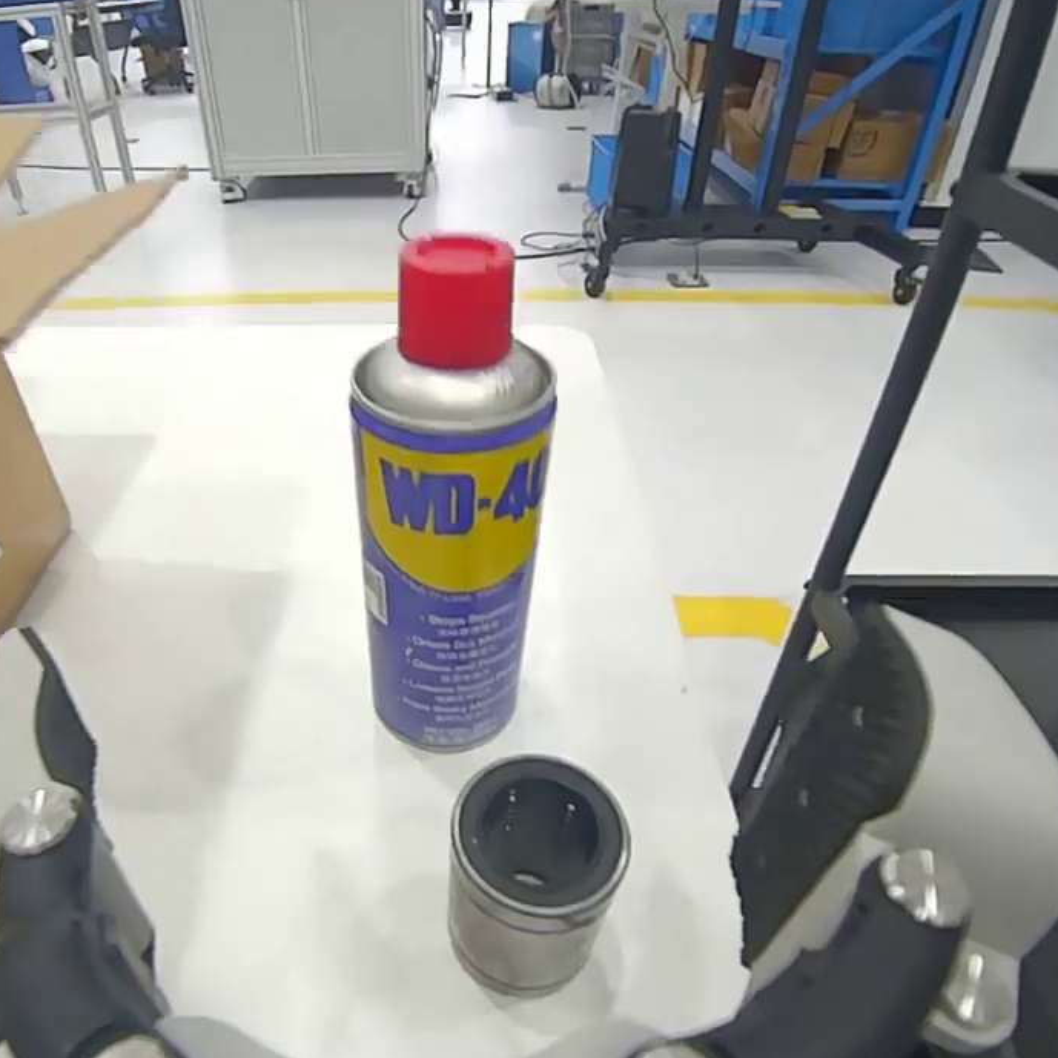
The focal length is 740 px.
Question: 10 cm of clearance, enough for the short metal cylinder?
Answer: yes

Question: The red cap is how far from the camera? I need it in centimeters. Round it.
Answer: around 20 cm

